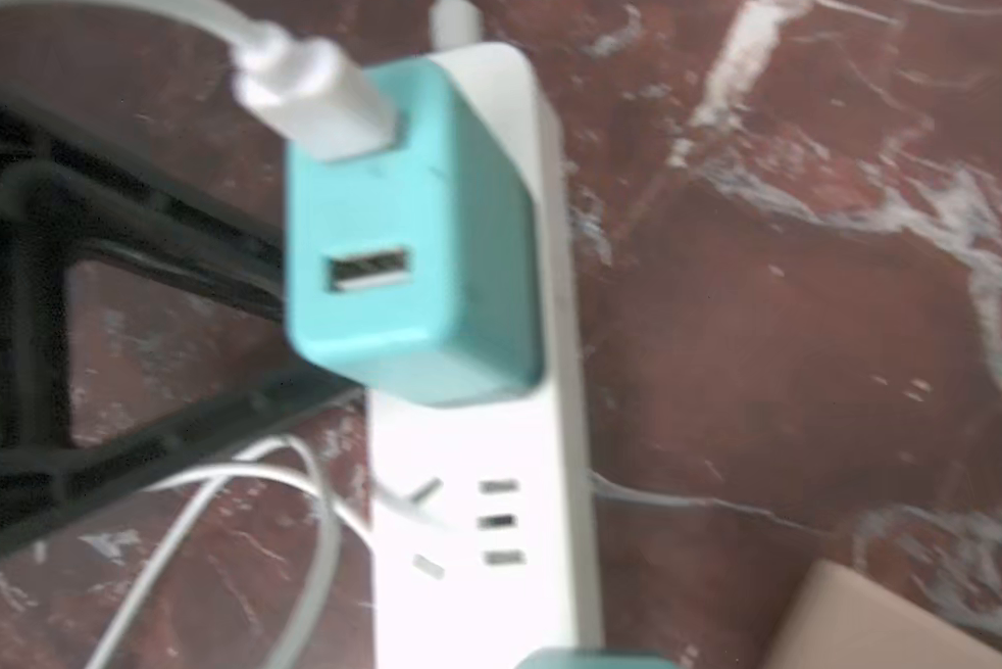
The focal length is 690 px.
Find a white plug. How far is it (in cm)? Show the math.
Position in the image: (304, 84)
Opposite edges: (282, 136), (346, 53)
Apparent size = √((346 − 282)² + (136 − 53)²) = 105 px
Real size ≈ 1.3 cm
Distance from the camera = focal length × real size ÷ apparent size = 690 × 1.3 ÷ 105 = 8.5 cm
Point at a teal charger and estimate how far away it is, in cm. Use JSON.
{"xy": [413, 254], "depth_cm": 9.3}
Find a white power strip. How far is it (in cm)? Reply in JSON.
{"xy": [488, 561], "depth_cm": 13.3}
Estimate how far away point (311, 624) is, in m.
0.163
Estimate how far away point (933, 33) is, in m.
0.156
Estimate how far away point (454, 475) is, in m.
0.137
